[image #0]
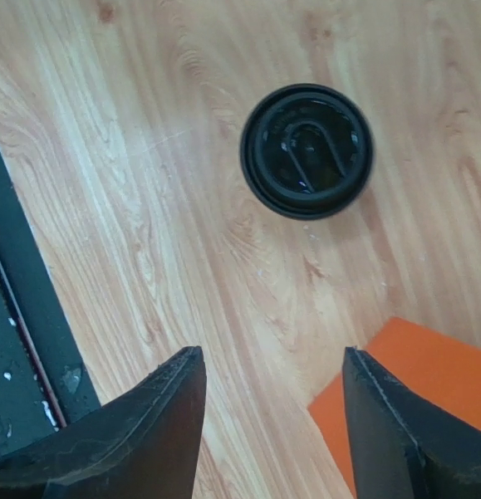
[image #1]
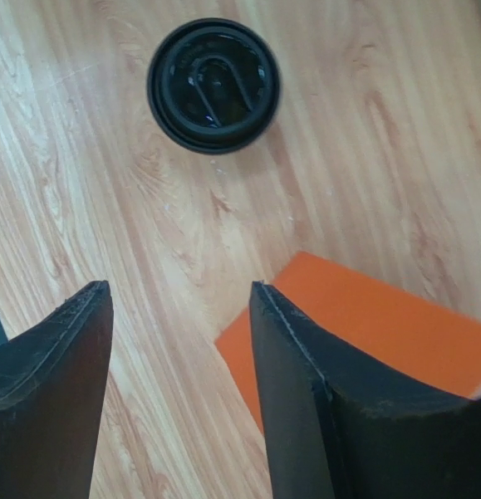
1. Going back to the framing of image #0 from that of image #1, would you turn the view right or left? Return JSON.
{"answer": "left"}
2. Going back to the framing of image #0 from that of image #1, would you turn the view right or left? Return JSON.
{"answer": "left"}
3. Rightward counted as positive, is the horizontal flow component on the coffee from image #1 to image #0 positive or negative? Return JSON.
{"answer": "positive"}
